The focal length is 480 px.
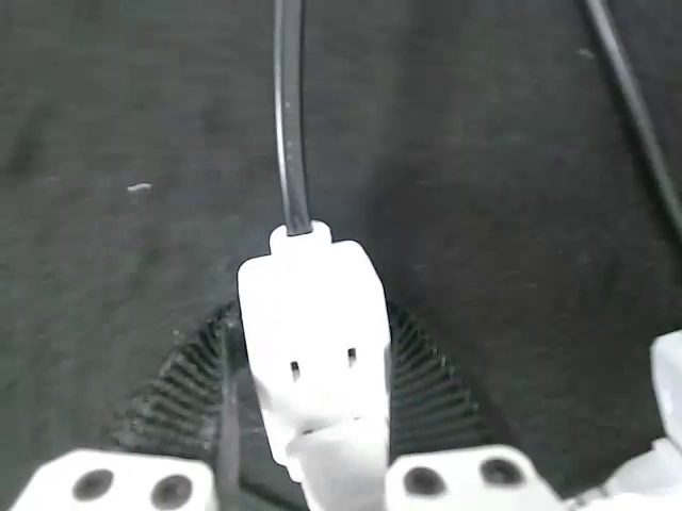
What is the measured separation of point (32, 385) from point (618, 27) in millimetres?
201

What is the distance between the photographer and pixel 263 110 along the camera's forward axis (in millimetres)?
132

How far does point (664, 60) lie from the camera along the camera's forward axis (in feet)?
0.40

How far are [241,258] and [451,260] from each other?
61mm

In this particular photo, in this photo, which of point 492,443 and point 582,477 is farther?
point 582,477

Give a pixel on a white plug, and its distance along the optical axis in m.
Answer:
(311, 331), 0.110 m

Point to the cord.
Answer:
(289, 118)

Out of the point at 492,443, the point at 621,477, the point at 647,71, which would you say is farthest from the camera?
the point at 621,477

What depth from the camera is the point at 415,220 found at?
0.448 feet

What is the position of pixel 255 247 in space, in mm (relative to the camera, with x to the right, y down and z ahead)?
(-23, 0, 142)

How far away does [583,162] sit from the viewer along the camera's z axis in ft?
0.42

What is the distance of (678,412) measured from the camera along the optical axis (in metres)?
0.14

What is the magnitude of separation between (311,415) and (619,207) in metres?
0.10

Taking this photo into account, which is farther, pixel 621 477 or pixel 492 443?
pixel 621 477

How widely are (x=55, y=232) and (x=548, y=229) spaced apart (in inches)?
5.60

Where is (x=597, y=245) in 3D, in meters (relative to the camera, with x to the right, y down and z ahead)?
(0.073, -0.001, 0.135)

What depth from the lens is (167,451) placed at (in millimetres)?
81

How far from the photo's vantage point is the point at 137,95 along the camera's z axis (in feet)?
0.43

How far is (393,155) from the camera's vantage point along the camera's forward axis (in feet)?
0.43
